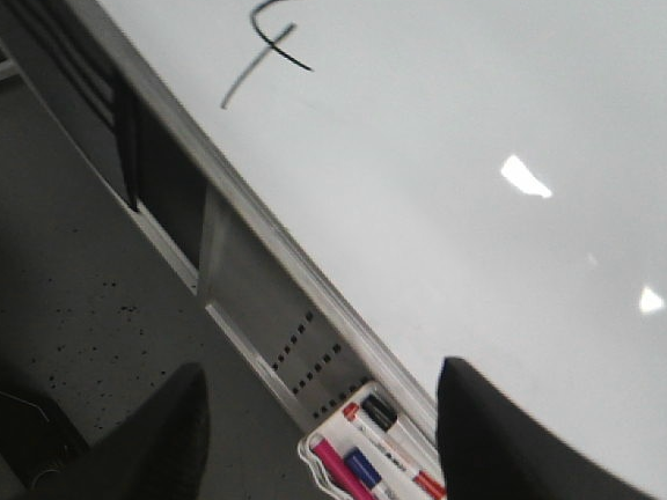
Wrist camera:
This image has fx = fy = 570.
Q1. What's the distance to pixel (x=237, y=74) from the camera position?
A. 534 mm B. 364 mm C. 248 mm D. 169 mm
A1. B.

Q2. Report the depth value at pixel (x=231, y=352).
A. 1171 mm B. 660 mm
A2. A.

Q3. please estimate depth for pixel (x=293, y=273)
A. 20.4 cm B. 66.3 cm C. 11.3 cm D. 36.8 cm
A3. D.

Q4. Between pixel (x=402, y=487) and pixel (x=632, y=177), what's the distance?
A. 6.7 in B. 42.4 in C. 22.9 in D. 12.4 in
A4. D.

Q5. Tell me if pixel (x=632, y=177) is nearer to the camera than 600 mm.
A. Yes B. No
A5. A.

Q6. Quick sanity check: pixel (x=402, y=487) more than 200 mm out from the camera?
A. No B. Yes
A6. B.

